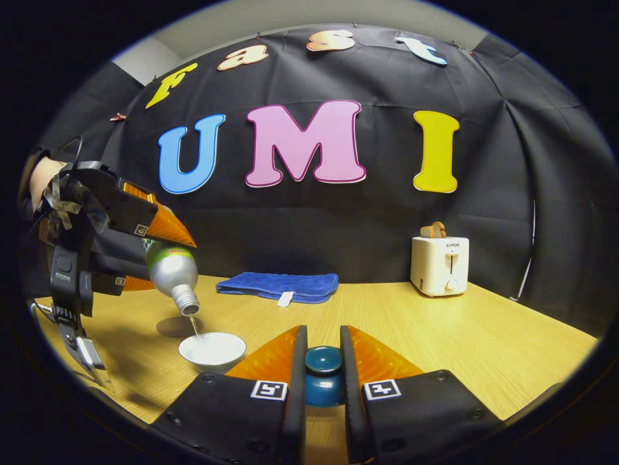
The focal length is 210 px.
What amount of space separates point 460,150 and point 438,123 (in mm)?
122

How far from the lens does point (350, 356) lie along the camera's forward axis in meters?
0.093

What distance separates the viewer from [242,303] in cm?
48.7

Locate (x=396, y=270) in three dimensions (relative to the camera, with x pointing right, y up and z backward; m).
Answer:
(0.288, -0.144, -0.629)

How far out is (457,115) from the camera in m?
0.457

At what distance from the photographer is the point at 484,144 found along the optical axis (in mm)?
450

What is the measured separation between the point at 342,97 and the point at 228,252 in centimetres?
72.8

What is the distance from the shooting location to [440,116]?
0.474 meters

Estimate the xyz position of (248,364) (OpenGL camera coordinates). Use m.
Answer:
(-0.034, -0.078, -0.084)

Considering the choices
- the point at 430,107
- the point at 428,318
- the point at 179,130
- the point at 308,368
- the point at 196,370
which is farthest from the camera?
the point at 179,130

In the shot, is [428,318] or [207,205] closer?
[428,318]

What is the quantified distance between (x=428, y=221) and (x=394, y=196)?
0.480 feet

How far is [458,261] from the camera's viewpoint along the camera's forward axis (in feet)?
1.278

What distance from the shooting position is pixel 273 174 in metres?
0.631

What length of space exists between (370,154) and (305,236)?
1.157 feet

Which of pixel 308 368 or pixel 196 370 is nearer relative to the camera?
pixel 308 368

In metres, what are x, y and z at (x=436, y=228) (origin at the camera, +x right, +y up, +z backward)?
(0.345, 0.015, -0.489)

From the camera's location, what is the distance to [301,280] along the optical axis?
2.074 ft

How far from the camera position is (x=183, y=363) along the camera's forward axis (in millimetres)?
192

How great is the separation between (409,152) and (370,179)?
163 millimetres

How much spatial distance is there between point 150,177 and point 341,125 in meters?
0.842

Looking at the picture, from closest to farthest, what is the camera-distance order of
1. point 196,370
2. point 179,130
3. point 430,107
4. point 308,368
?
point 308,368, point 196,370, point 430,107, point 179,130
